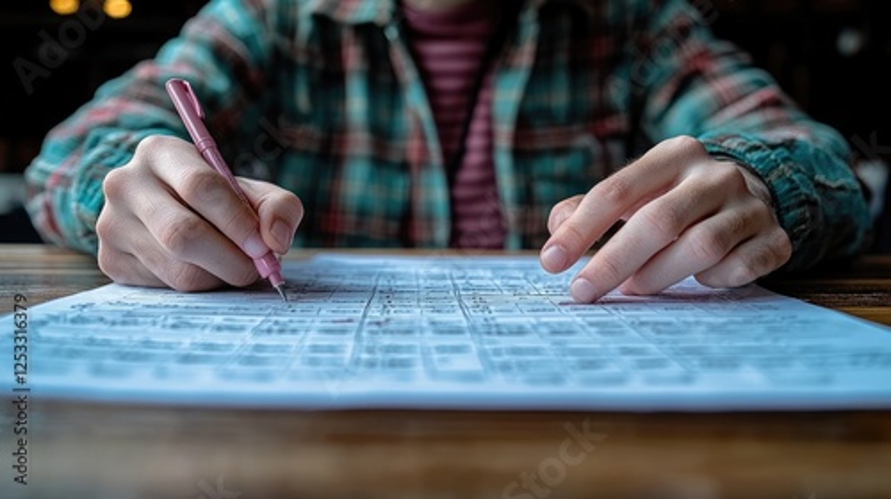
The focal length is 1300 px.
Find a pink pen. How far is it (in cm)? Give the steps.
Location: (218, 164)
Endpoints: (173, 79), (286, 300)
Apparent size = sqrt((286 - 173)^2 + (300 - 79)^2) = 248 px
Physical size: about 12.2 cm
Depth = focal length * physical size / apparent size = 1300 * 12.2 / 248 = 64.0 cm
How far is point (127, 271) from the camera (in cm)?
63.9
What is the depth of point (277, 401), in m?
0.418
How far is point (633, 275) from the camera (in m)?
0.597
